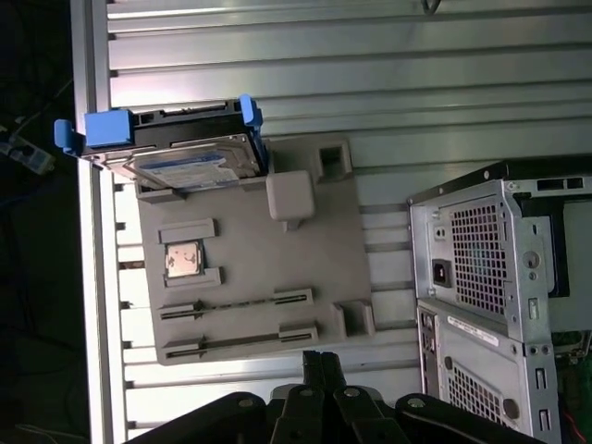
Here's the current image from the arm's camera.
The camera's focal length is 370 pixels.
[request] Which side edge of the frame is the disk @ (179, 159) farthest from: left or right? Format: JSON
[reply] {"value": "right"}
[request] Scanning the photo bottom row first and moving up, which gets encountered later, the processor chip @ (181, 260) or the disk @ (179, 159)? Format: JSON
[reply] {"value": "the disk"}
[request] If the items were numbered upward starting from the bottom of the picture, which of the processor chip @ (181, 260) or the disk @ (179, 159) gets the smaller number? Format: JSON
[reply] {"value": "the processor chip"}
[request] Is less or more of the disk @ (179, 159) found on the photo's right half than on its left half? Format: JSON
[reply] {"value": "less"}
